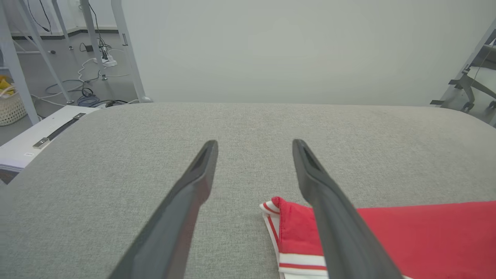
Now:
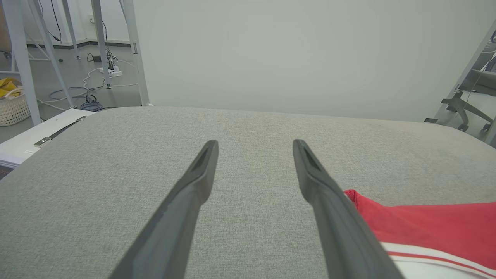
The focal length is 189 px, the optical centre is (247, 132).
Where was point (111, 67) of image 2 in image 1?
[104, 57]
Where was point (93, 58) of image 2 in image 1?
[86, 47]
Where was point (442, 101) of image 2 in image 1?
[450, 82]
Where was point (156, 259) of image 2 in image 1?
on the gripper
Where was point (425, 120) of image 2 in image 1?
[431, 102]
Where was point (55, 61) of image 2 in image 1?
[45, 54]
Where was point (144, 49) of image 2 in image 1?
[134, 40]
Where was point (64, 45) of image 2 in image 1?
[55, 36]
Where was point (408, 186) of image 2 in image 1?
[415, 183]
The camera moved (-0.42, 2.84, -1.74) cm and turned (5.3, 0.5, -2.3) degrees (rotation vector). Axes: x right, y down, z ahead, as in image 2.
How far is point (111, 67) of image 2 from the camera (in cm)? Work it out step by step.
Match in image 1: (104, 57)
Lens distortion: small
Corrected for the turn = (104, 57) rotated by (-5.3, -0.5, 2.3) degrees = (109, 71)
Disparity in y = 71 - 67 = 4 px, too small to triangulate
Estimated depth: about 168.0 cm
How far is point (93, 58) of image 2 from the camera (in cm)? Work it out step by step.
Match in image 1: (86, 47)
Lens distortion: too large to triangulate
Estimated depth: about 199.1 cm
